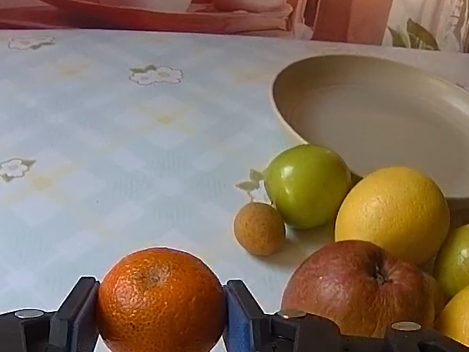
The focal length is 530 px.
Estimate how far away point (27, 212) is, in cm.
29.1
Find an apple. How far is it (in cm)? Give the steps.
Location: (307, 180)
Endpoints: (289, 148), (330, 222)
Apparent span = √((330 − 289)² + (222 − 148)²) = 85 px
Actual span ≈ 4.5 cm
Depth = focal length × actual span ÷ apparent span = 530 × 4.5 ÷ 85 = 28.1 cm
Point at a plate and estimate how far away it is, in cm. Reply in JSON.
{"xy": [377, 110], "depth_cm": 39.5}
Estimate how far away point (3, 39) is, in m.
0.49
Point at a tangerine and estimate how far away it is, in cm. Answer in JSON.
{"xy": [162, 310], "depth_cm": 12.9}
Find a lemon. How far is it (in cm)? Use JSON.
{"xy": [397, 209], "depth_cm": 23.4}
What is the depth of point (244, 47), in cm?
49.8
